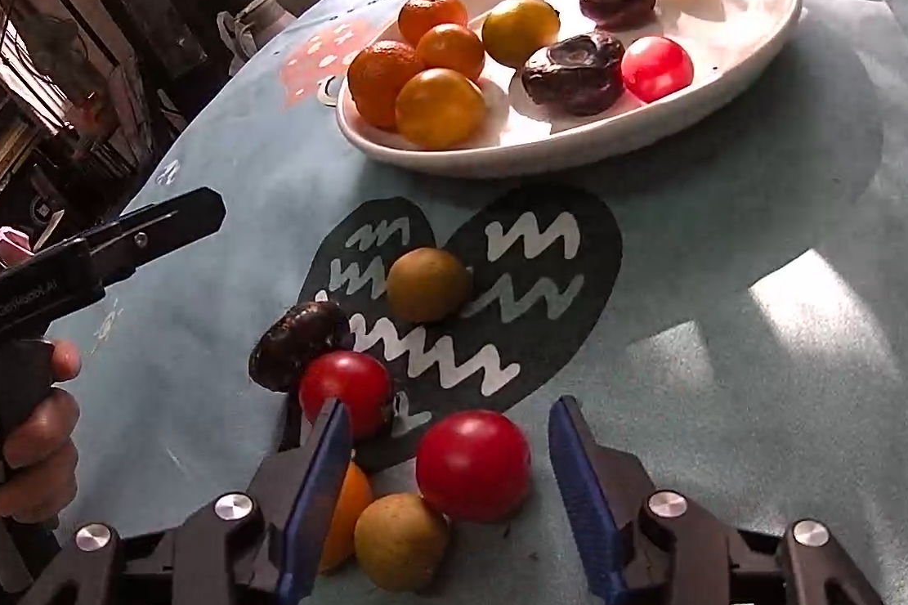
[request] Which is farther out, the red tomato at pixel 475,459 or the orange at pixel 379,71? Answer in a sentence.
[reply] Out of the red tomato at pixel 475,459 and the orange at pixel 379,71, the one further from the camera is the orange.
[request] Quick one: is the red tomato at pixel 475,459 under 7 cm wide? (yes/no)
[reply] Yes.
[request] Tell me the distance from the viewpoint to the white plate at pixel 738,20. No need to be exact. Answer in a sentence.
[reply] The camera sees the white plate at pixel 738,20 at a depth of 20 cm.
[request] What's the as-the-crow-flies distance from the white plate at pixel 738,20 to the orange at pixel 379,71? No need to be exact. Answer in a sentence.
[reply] As the crow flies, the white plate at pixel 738,20 to the orange at pixel 379,71 is 18 cm.
